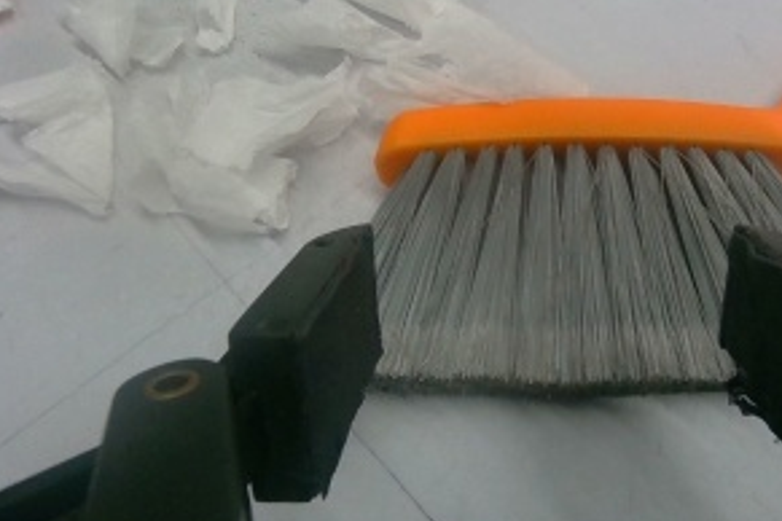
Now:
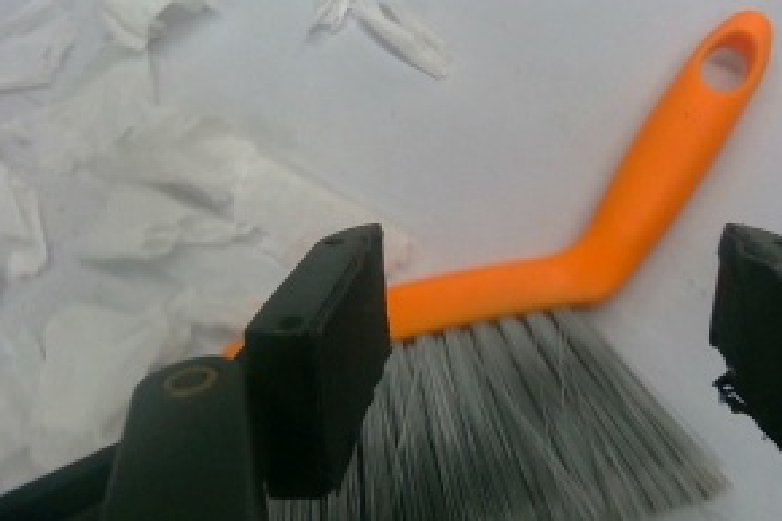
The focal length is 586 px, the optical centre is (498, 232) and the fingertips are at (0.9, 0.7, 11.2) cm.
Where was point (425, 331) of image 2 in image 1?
[613, 141]
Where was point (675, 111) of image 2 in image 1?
out of view
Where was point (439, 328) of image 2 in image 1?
[627, 142]
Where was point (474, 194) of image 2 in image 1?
[655, 74]
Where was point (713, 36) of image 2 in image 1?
out of view
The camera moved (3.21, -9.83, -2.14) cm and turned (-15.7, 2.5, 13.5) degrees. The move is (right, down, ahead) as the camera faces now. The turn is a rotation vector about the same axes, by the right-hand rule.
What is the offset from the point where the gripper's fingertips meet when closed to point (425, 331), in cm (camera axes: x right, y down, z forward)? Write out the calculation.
Match in image 1: (613, 141)
Lens distortion: small
Without the rotation = (613, 141) rotated by (15.7, -2.5, -13.5) degrees = (550, -57)
Parallax in y = -57 − 331 = -388 px
Pixels from centre = -57 − 232 = -289 px
Depth = (focal length × move down − pixels from centre × move ahead) / parallax = (586 × (-9.83) − (-289) × (-2.14)) / (-388) = (-5760.38 − 618.46) / (-388) = -6378.84 / (-388) = 16.4 cm
Right of the camera = (x − centre x) × depth / focal length = (425 − 498) × 16.4 / 586 = -2.0 cm
Down from the camera = (y − centre y) × depth / focal length = (331 − 232) × 16.4 / 586 = 2.8 cm
Offset = (right, down, depth) − fingertips = (-2.0, 2.8, 16.4) − (0.9, 0.7, 11.2) = (-2.9, 2.1, 5.2) cm
Between the fingers? no
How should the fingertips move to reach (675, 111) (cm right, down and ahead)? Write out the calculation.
Match in image 1: out of view, so can't triangulate
Estimated depth ≈ 18.2 cm
Right of the camera = (x − centre x) × depth / focal length = (675 − 498) × 18.2 / 586 = 5.5 cm
Down from the camera = (y − centre y) × depth / focal length = (111 − 232) × 18.2 / 586 = -3.8 cm
Offset = (right, down, depth) − fingertips = (5.5, -3.8, 18.2) − (0.9, 0.7, 11.2) = (4.6, -4.5, 7.0) cm
Between the fingers? no
